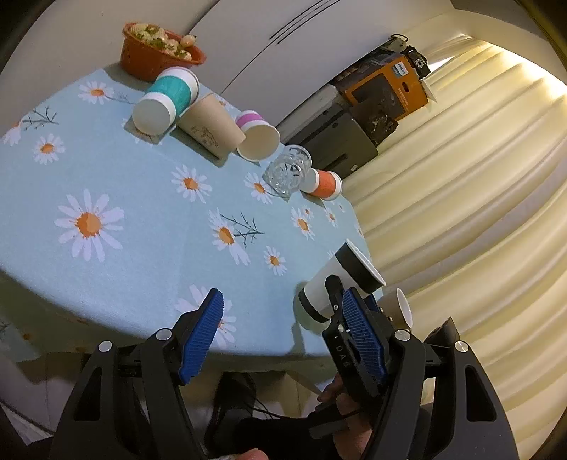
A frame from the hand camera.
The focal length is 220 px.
Judging by depth only, is point (463, 212) nearer to the viewer than point (379, 183)? Yes.
From the camera's point of view, is point (442, 120) or point (345, 214) farther away? Reply in plain English. Point (442, 120).
How far would I have to move to get from point (168, 134) to point (379, 183) in a straight line? (in mm) Reply in plain English. Looks like 1254 millimeters.
Which is farther from the spot the photo was taken from, point (168, 134) or point (267, 80)? Reply in plain English. point (267, 80)
please estimate depth for point (328, 298)
(in mm) Reply in plain English. Somewhere near 243 millimeters.
